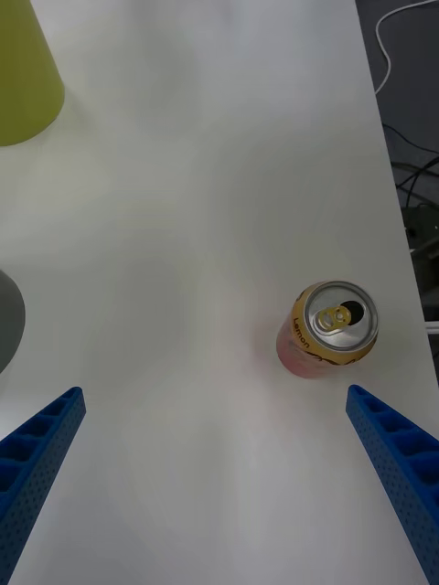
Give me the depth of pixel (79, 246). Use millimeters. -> ~431 millimeters.
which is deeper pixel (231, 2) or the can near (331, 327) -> Pixel (231, 2).
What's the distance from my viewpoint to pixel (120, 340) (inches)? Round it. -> ~15 inches.
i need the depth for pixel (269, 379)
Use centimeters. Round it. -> ~37 centimeters.
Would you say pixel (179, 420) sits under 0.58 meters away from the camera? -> Yes.
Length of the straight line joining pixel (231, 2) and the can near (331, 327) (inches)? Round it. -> ~23 inches.
